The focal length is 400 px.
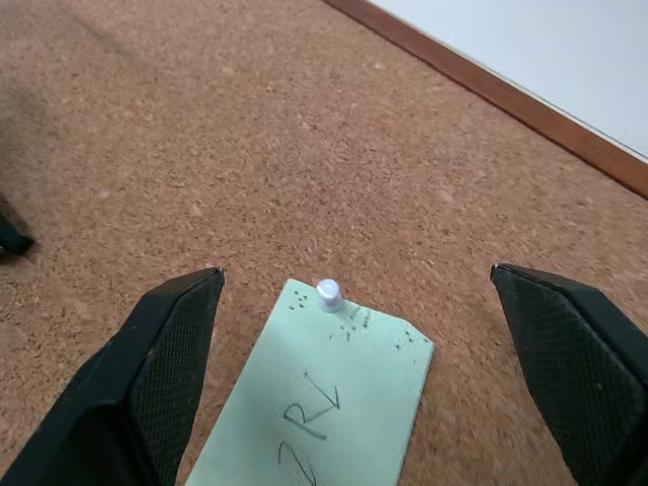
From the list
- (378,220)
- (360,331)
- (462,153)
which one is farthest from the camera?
(462,153)

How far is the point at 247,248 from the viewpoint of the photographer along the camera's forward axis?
140 millimetres

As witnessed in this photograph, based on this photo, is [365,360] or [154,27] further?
[154,27]

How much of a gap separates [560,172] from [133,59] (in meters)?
0.204

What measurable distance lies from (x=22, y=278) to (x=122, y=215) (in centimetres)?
3.7

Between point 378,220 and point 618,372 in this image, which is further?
point 378,220

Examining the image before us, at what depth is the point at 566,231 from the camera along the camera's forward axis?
5.95 inches

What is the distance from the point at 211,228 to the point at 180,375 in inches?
2.97

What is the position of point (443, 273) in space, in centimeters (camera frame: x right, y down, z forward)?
(4.3, 1.0, 13.8)

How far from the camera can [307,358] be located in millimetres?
120

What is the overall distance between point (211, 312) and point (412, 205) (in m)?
0.090

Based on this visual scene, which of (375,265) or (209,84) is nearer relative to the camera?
(375,265)

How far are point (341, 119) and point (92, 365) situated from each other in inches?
5.69

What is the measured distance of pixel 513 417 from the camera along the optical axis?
0.375ft

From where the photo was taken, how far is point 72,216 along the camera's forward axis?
0.143m

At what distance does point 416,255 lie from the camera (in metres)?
0.142

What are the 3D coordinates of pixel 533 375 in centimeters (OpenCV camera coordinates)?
(4.6, 2.9, 8.6)

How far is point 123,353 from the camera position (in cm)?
6.4

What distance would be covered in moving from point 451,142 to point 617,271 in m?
0.080

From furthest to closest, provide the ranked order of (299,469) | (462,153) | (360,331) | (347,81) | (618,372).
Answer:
1. (347,81)
2. (462,153)
3. (360,331)
4. (299,469)
5. (618,372)

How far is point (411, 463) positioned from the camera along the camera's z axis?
0.107 metres

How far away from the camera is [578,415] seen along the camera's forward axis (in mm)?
70

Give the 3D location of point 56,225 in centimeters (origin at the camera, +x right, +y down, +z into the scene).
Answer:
(-9.4, -0.7, 14.0)
